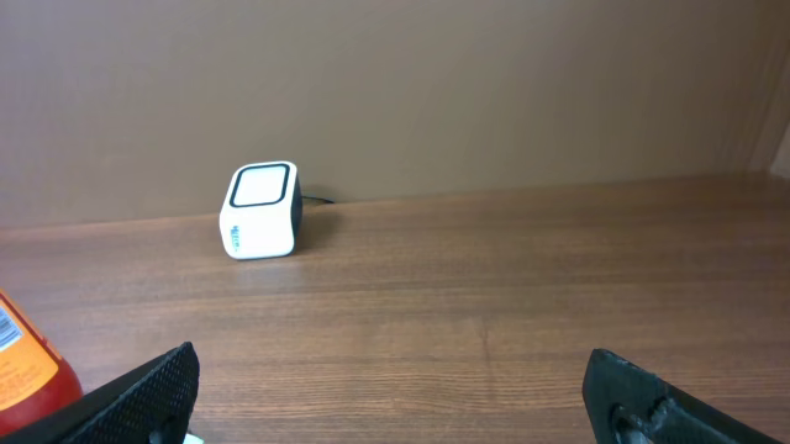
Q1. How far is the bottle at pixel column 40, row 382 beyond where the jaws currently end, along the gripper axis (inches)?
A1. 5.0 in

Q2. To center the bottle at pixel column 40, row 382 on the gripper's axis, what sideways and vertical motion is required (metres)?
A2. left 0.241 m / down 0.142 m

